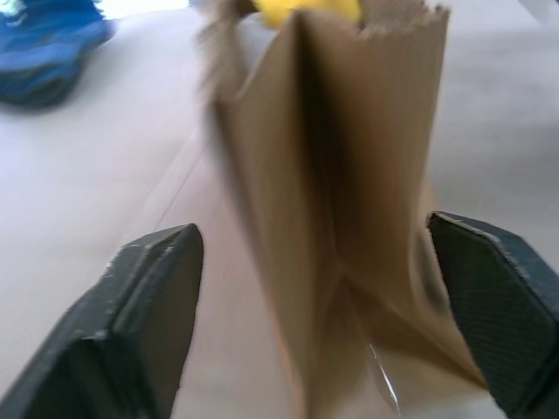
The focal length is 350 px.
**Can you tell how far the surface at (175,377) is from the camera, in centimetres? Tell me briefly.**
Its depth is about 6.9 centimetres.

**From the camera's point of view, is the surface at (32,73) or the surface at (158,271) farther away? Tell me briefly.**
The surface at (32,73) is the more distant one.

**i need the depth for the surface at (133,287)
I need it in centimetres. Tell me briefly.**
6.2 centimetres from the camera.

**Is the surface at (502,350) more distant from the camera than 3 centimetres?**
Yes

**So how far away from us is the surface at (515,297) in this picture, in centimetres? Tell me briefly.**
It's 6.3 centimetres away.

